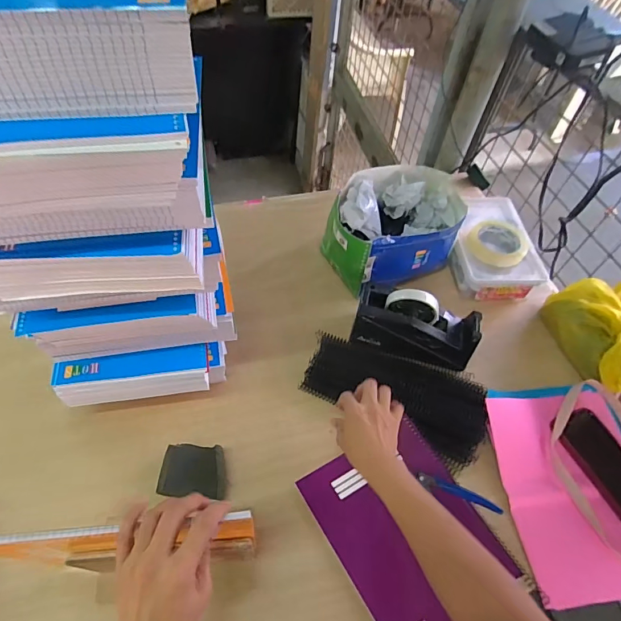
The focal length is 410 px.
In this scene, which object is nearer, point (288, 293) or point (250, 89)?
point (288, 293)

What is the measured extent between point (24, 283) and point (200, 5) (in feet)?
6.761

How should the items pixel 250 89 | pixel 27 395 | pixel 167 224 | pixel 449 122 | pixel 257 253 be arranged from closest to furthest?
1. pixel 167 224
2. pixel 27 395
3. pixel 257 253
4. pixel 449 122
5. pixel 250 89

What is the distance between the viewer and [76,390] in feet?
1.765

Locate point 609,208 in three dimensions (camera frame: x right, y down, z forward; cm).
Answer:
(53.4, -18.0, 77.7)

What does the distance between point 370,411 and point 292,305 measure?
30.5 cm

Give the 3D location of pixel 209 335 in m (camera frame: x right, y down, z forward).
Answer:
(-0.145, 0.037, 0.570)

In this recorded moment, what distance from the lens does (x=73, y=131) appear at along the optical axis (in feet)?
0.914

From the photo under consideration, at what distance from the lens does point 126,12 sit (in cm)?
24.3

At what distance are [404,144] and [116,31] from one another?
1.219 meters

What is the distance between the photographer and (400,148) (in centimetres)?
138.2

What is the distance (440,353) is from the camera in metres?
0.685

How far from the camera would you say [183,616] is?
29.9cm

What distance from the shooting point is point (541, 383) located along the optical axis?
74.5 cm

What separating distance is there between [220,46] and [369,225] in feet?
6.322

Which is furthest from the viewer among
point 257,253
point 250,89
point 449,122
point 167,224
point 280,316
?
point 250,89

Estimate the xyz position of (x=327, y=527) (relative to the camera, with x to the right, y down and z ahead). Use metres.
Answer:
(0.024, 0.307, 0.556)

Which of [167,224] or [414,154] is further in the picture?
[414,154]

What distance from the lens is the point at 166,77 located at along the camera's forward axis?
0.892 feet

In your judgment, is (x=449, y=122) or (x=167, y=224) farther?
(x=449, y=122)

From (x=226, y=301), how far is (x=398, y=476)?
315 millimetres

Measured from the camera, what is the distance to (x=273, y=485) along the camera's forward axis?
56.9cm

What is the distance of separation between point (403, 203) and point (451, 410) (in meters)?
0.409
